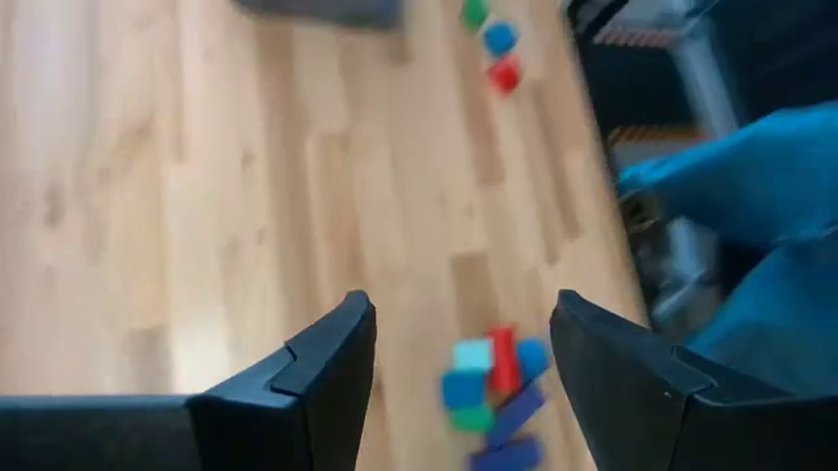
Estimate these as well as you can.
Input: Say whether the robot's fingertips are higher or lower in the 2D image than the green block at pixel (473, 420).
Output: higher
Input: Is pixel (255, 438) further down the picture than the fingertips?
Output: yes
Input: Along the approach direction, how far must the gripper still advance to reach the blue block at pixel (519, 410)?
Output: about 23.8cm
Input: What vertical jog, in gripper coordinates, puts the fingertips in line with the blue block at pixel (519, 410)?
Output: down 24.5cm
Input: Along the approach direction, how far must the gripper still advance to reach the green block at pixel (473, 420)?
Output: about 20.9cm
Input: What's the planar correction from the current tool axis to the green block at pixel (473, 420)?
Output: right 3.5cm / down 23.1cm
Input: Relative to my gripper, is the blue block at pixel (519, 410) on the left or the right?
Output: right
